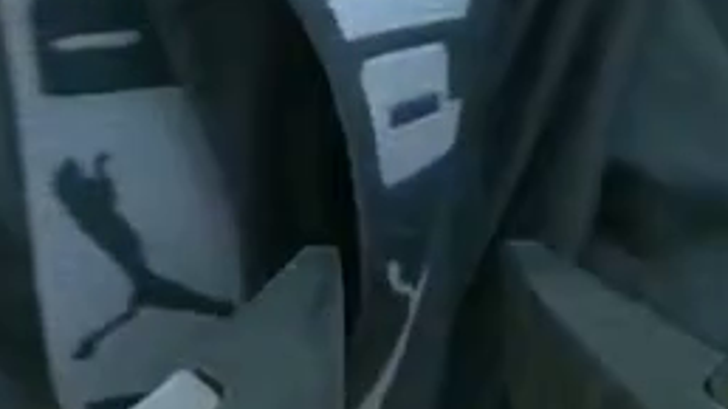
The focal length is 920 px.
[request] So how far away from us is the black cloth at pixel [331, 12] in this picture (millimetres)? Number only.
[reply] 104
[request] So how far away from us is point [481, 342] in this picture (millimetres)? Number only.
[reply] 124
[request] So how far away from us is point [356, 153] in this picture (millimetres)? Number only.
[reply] 107
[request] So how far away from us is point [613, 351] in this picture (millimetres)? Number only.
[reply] 77
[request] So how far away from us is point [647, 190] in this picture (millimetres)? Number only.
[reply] 127
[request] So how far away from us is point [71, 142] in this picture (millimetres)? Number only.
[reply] 115
